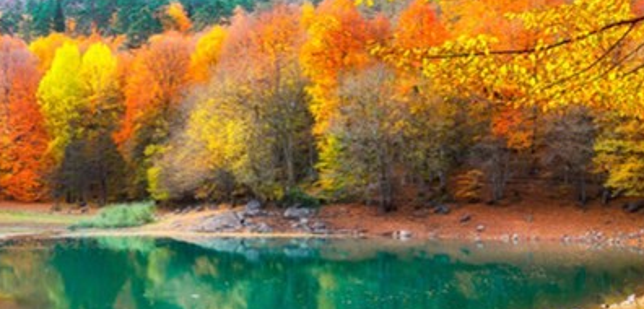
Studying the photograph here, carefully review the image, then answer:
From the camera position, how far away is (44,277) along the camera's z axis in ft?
94.0

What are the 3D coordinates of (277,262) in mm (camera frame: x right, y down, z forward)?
(-2252, 5344, 35123)

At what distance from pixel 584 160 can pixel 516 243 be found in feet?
26.6

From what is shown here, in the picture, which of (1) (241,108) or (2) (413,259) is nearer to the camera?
(2) (413,259)

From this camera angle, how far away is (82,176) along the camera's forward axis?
6425cm

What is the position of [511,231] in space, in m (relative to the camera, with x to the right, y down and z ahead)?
(11.56, 4.90, 46.20)

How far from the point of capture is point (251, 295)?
25.4 m

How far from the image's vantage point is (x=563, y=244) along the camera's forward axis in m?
42.0

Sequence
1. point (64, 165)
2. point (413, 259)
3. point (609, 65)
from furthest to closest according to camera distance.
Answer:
1. point (64, 165)
2. point (413, 259)
3. point (609, 65)

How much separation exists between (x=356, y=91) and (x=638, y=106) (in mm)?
41062

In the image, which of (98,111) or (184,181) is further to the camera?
(98,111)

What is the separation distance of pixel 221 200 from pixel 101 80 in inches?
795

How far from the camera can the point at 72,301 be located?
22985 millimetres

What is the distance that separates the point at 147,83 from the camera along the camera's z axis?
66362 mm

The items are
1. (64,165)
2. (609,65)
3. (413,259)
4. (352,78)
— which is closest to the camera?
(609,65)

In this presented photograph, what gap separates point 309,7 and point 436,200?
26.6m

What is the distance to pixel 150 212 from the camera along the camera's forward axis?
56.9 metres

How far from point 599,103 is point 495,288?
19.9m

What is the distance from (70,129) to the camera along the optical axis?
65.8 metres

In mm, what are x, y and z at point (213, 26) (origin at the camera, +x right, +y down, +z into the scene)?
(-11702, -13499, 77218)

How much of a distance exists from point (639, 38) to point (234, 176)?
48500mm

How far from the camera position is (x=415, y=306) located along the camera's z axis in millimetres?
22656
